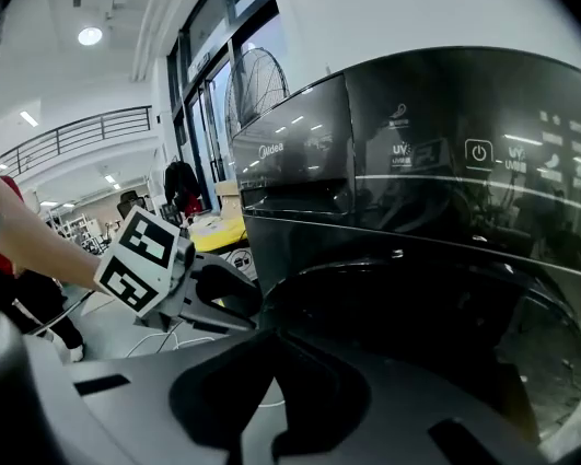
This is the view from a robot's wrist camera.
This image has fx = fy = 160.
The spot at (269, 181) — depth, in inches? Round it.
8 inches

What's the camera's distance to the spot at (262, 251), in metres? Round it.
0.28 metres

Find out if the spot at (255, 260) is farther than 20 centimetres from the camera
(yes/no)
yes

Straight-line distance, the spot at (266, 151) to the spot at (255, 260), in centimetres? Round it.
20 centimetres

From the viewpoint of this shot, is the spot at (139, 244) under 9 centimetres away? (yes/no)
no

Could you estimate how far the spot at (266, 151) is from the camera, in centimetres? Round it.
19 centimetres

